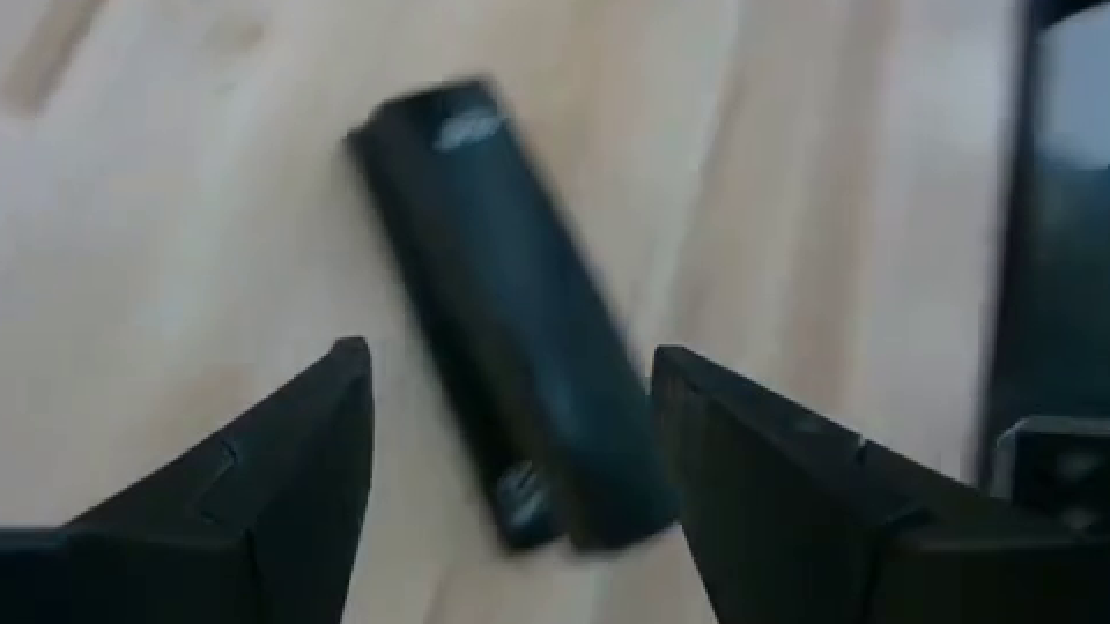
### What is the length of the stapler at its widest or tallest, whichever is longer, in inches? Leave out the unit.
4.1

